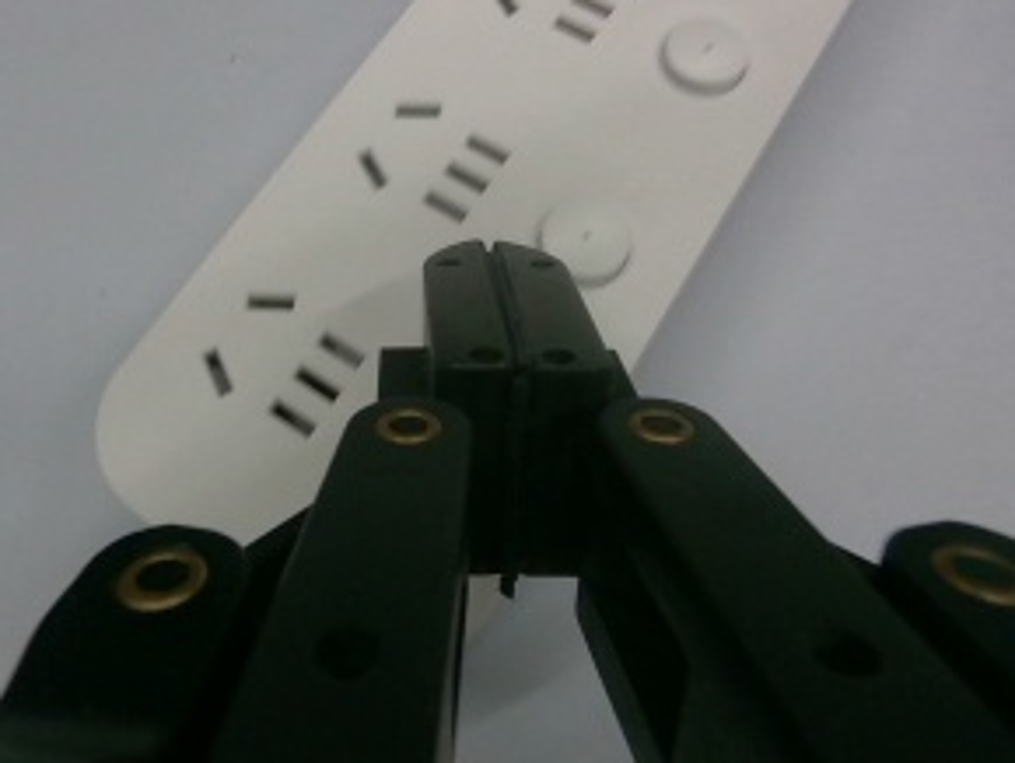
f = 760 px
Query: What does the button seen at (x=705, y=50) measure across? I need it in inches.
Result: Edge to edge, the button seen at (x=705, y=50) spans 0.6 inches.
Query: Using depth, how far is the button seen at (x=705, y=50) from the power strip seen at (x=554, y=117)? I need it in inches.
Result: The real-world distance between the button seen at (x=705, y=50) and the power strip seen at (x=554, y=117) is approximately 1.1 inches.
Query: How much distance separates the camera from the button seen at (x=705, y=50)? I need it in inches.
Result: The range from the camera to the button seen at (x=705, y=50) is 5.2 inches.
